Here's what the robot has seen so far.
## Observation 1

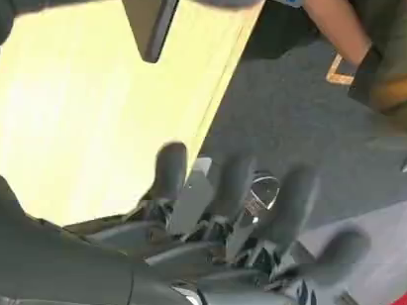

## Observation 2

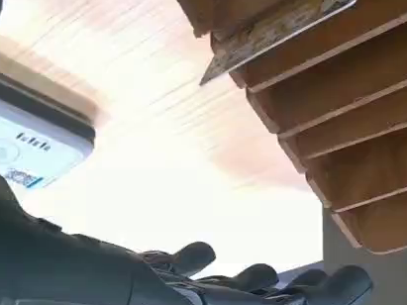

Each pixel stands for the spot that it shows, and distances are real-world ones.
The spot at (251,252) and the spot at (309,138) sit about 0.44 m from each other.
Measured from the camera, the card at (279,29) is 0.13 m away.
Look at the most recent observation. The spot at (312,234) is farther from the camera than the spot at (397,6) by 0.42 m.
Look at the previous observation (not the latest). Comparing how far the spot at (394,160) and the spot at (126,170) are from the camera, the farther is the spot at (394,160).
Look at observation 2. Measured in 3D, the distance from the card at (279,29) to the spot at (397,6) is 0.05 m.
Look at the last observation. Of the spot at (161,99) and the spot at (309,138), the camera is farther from the spot at (161,99).
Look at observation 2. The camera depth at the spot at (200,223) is 0.52 m.
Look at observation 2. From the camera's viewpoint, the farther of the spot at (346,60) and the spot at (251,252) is the spot at (251,252).
